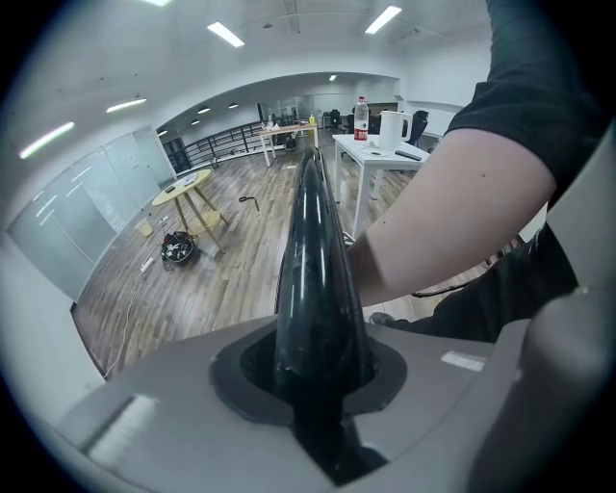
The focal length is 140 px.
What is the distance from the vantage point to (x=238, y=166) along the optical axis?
11.266 ft

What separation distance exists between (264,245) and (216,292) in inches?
23.57

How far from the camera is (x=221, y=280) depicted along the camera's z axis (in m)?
1.124

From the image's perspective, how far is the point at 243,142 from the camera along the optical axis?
3.995m

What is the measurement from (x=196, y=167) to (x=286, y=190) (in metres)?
4.562

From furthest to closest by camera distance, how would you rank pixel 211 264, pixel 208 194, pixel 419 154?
1. pixel 208 194
2. pixel 211 264
3. pixel 419 154

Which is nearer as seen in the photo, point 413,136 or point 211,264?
point 211,264

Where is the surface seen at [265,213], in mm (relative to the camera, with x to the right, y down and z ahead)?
(-503, -374, 1725)

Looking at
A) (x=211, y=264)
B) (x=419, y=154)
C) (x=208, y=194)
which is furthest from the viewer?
(x=208, y=194)

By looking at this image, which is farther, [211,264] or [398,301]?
[211,264]

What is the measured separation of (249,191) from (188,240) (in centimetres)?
125.5

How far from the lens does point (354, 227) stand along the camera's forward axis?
3.526ft

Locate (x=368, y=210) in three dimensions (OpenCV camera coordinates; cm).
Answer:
(70.2, -37.9, 155.5)

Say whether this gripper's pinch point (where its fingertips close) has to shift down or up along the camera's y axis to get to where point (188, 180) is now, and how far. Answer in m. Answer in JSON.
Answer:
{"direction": "up", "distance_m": 0.574}

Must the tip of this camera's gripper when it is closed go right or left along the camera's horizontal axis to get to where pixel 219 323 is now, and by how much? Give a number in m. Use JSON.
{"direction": "left", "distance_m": 0.627}

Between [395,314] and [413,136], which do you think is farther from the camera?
[413,136]

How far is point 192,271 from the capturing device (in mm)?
1218

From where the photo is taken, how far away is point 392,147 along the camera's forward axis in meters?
0.737

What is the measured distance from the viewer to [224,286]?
1086 mm

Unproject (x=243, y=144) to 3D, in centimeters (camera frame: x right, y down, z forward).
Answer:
(-204.4, -325.5, 403.2)

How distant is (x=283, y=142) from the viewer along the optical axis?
3982mm

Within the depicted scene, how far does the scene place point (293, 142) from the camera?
11.933 feet

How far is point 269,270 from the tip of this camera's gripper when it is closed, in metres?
1.108

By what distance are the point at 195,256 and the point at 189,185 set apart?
0.795m

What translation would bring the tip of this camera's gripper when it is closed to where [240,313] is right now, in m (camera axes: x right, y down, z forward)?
(-0.479, 0.444, 0.817)

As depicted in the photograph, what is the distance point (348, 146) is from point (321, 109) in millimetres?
6443

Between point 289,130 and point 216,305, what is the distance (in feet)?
10.091
